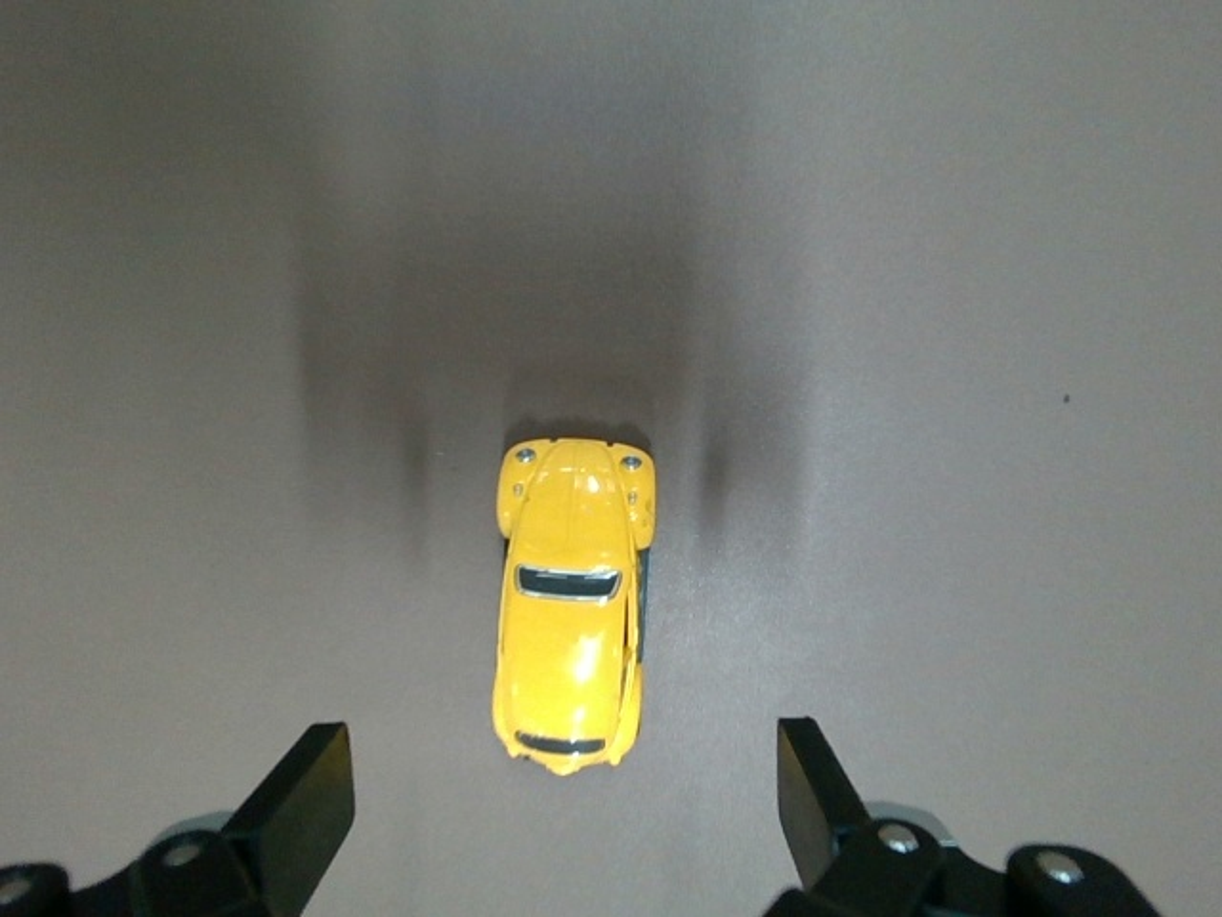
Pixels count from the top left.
[INFO] the yellow beetle car near 575,497 tip-to-tip length: 0.092 m
[INFO] the yellow beetle car near 575,497 width, estimated: 0.038 m
